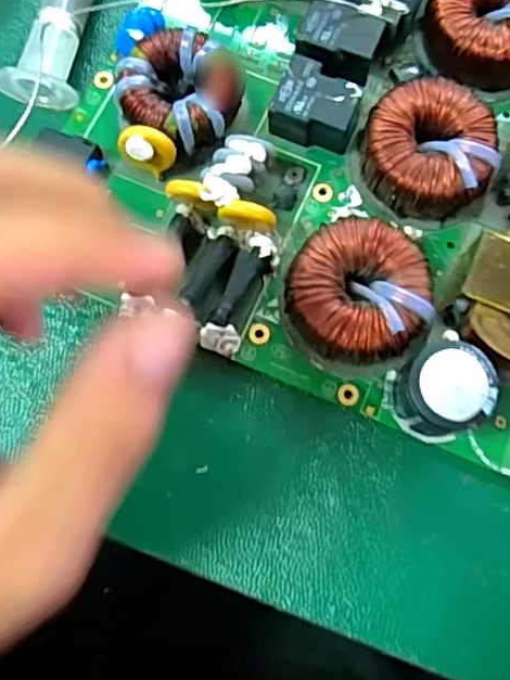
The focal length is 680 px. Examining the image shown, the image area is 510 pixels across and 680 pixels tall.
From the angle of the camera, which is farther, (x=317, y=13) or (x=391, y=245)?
(x=317, y=13)

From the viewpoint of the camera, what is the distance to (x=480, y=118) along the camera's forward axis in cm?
23.8

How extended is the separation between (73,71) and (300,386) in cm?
16.0

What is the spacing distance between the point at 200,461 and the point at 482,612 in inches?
4.31

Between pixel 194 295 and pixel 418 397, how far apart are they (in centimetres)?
8.5

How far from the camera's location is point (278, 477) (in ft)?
0.811

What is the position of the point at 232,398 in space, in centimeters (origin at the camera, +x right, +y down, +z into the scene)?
(-0.8, 2.1, 24.9)

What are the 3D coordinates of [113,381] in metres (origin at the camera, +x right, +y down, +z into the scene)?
(-0.026, 0.007, 0.130)

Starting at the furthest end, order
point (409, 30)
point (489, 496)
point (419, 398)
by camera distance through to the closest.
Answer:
1. point (409, 30)
2. point (489, 496)
3. point (419, 398)

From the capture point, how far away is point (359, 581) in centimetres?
23.8

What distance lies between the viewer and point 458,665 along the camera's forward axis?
0.232 metres

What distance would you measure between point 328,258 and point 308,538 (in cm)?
9.8

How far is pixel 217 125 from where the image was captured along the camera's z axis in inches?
9.86

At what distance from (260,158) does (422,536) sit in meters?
0.145

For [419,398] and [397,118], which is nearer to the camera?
[419,398]

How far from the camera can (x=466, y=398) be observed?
0.215m

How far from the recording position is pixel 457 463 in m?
0.241

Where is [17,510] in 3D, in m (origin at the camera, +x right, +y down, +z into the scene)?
(-0.044, 0.031, 0.134)

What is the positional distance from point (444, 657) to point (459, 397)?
0.089 metres

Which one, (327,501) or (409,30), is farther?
(409,30)

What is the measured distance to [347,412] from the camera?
24.6cm

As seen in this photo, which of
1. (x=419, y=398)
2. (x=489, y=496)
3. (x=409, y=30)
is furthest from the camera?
(x=409, y=30)

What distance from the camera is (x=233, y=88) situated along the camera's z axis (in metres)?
0.254
